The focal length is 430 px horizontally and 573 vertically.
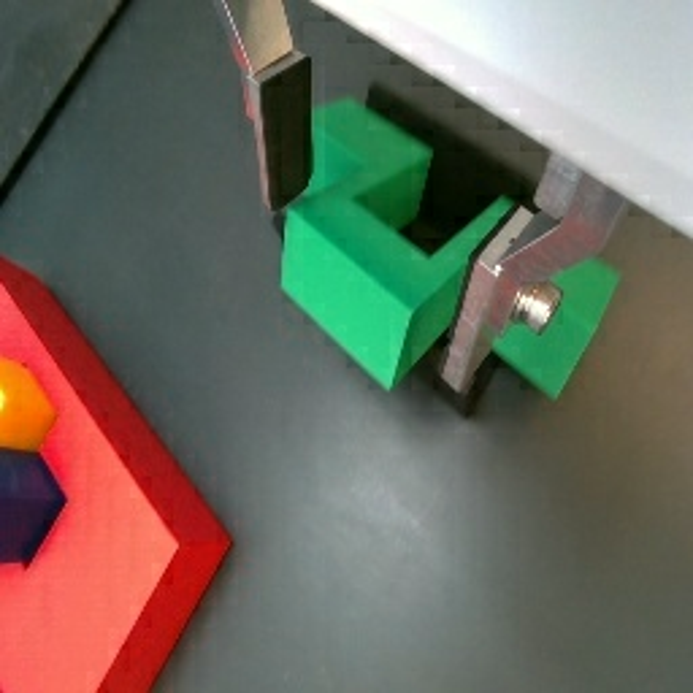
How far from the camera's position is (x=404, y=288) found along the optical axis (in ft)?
0.498

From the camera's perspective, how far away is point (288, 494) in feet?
0.791

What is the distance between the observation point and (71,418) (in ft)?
0.746

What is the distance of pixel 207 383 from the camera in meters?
0.272

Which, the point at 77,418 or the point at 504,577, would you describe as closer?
the point at 504,577

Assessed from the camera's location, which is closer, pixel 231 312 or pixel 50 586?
pixel 50 586

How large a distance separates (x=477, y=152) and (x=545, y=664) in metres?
0.185

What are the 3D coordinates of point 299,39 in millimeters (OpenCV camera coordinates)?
(-29, -173, 312)

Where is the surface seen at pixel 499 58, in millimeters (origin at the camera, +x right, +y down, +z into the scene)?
(25, -34, 66)

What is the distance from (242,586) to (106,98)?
32.1 centimetres

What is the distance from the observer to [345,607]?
220 mm

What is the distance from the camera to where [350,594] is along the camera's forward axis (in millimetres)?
221

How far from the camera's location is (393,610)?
0.700 feet

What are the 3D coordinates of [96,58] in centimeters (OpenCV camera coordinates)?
(-21.6, -19.5, 37.3)

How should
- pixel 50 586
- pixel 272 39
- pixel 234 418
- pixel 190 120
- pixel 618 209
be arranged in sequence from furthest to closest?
pixel 190 120 > pixel 234 418 > pixel 50 586 > pixel 272 39 > pixel 618 209

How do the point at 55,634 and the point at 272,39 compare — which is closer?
the point at 272,39

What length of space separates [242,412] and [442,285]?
14.9cm

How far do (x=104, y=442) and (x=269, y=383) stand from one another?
92 millimetres

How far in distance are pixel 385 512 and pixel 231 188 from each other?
19.7 cm

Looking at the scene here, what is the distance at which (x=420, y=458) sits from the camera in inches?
8.88

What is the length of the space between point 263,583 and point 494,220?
7.31 inches

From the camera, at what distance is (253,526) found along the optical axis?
0.243 meters

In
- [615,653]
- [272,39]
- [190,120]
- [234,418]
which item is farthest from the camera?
[190,120]
